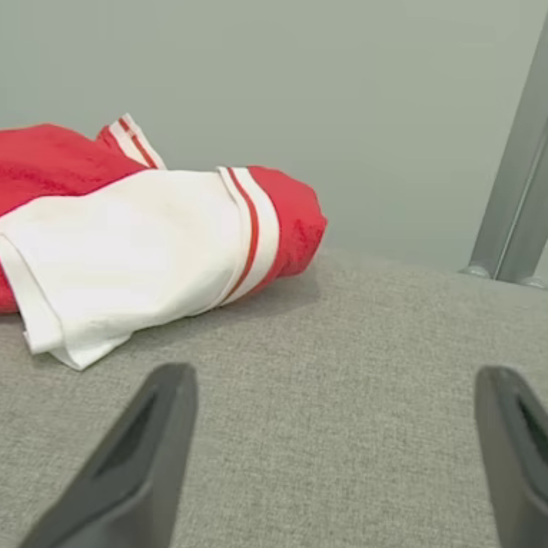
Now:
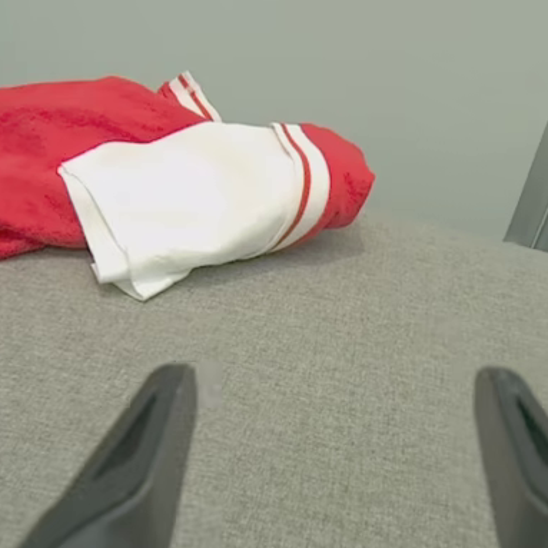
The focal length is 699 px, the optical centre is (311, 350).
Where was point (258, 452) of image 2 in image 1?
[205, 543]
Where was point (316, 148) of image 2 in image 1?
[265, 192]
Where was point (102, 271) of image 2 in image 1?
[34, 339]
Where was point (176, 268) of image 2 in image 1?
[116, 332]
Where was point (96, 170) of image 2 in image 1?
[28, 228]
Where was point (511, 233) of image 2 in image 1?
[472, 266]
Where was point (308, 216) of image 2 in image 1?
[257, 267]
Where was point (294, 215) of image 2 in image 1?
[242, 267]
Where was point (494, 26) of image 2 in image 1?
[447, 51]
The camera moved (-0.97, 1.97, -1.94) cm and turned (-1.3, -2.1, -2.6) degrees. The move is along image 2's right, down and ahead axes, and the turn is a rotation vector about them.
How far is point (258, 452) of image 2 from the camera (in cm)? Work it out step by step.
In image 1: (205, 543)
Lens distortion: small
With the camera's turn undone = (205, 543) rotated by (1.3, 2.1, 2.6) degrees = (223, 521)
Disparity in y = 521 − 452 = 69 px
Pixels from centre = 521 − 350 = 171 px
Depth = (focal length × move down − pixels from centre × move ahead) ÷ disparity = (699 × 1.97 − 171 × (-1.94)) ÷ 69 = (1377.03 − (-331.74)) ÷ 69 = 1708.77 ÷ 69 = 24.8 cm
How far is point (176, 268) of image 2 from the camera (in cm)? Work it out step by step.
In image 1: (116, 332)
Lens distortion: small
With the camera's turn undone = (116, 332) rotated by (1.3, 2.1, 2.6) degrees = (145, 308)
Disparity in y = 308 − 268 = 40 px
Pixels from centre = 308 − 350 = -42 px
Depth = (focal length × move down − pixels from centre × move ahead) ÷ disparity = (699 × 1.97 − (-42) × (-1.94)) ÷ 40 = (1377.03 − 81.48) ÷ 40 = 1295.55 ÷ 40 = 32.4 cm
